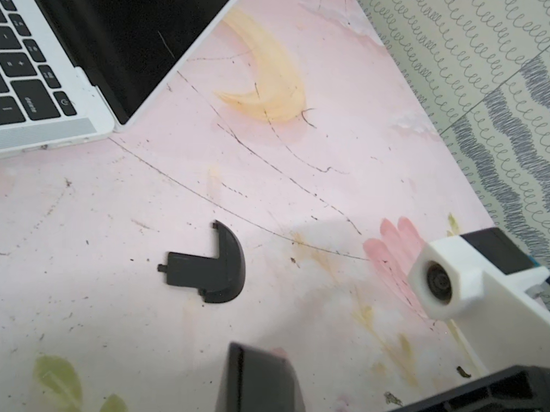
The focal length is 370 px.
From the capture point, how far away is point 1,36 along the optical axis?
0.211 m

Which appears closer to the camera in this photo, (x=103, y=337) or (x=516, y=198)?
(x=103, y=337)

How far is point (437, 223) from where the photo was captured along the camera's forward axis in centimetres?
43.4

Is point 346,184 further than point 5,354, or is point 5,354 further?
point 346,184

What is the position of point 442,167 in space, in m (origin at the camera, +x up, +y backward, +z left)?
(0.048, -0.526, -0.228)

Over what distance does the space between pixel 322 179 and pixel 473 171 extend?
398 millimetres

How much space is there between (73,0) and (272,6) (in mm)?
281

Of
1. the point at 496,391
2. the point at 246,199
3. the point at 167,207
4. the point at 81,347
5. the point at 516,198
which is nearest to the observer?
the point at 496,391

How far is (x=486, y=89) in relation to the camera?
60.5cm

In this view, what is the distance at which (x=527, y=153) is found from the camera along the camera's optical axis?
0.569m

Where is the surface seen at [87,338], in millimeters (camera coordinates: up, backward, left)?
(-59, -165, 89)

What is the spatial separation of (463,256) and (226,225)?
0.143 metres

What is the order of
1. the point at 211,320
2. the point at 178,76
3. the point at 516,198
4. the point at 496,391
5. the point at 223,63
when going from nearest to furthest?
the point at 496,391 < the point at 211,320 < the point at 178,76 < the point at 223,63 < the point at 516,198

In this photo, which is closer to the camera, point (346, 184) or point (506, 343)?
point (506, 343)

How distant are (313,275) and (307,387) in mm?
77

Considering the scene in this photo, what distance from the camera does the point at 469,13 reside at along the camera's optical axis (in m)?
0.620

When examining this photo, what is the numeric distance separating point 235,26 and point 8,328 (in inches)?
13.20

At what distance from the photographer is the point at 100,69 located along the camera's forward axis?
9.12 inches

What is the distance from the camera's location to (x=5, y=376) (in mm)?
140

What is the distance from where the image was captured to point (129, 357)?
0.562 feet

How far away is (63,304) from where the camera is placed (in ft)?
0.548

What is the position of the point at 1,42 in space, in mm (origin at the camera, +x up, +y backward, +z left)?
(87, -209, 158)

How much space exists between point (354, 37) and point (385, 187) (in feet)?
0.924
